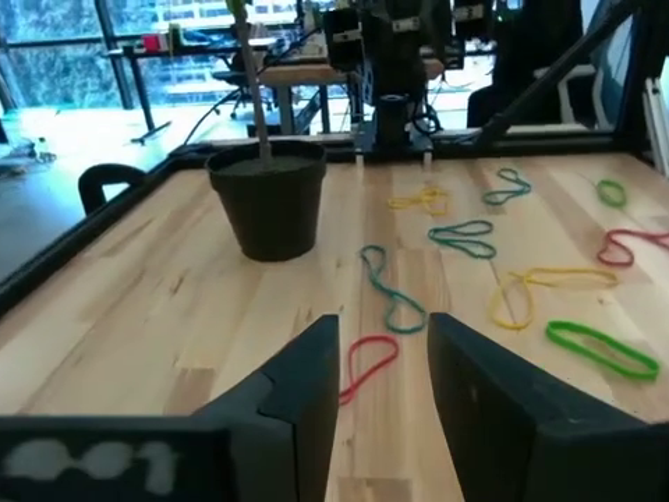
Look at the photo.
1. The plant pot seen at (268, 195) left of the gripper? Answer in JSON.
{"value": true}
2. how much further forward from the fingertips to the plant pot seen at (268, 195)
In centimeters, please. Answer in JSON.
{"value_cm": 31}
